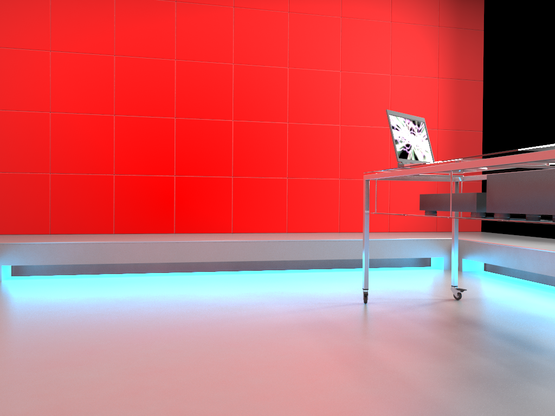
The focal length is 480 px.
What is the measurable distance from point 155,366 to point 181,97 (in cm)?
303

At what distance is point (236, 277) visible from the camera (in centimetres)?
338

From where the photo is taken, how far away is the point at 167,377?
1.44 meters

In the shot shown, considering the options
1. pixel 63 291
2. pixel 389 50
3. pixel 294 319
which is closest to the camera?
pixel 294 319

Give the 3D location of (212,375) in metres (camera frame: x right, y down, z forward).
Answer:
(-0.20, 0.51, 1.46)

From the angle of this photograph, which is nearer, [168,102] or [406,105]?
[168,102]

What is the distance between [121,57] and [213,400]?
11.4ft

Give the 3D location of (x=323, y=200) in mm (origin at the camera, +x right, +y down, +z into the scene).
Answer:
(423, -73, 4440)

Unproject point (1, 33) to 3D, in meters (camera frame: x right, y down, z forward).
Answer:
(-2.21, -1.39, 3.84)

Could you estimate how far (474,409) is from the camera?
123 centimetres

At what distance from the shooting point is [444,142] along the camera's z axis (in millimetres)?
4698

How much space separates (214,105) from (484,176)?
2.53 metres

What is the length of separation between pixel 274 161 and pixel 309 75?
2.83 ft

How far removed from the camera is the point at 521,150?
1409mm

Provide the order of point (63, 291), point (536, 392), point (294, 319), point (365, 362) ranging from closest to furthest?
point (536, 392) < point (365, 362) < point (294, 319) < point (63, 291)

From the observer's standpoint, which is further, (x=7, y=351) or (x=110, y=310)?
(x=110, y=310)

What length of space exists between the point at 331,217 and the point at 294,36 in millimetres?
1689

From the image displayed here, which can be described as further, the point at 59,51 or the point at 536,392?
the point at 59,51

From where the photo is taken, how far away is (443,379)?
4.74 feet

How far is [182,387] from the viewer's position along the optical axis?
136 cm

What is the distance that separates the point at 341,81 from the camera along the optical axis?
14.6 feet

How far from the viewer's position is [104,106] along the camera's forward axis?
4.02 m

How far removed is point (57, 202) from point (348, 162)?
256 centimetres
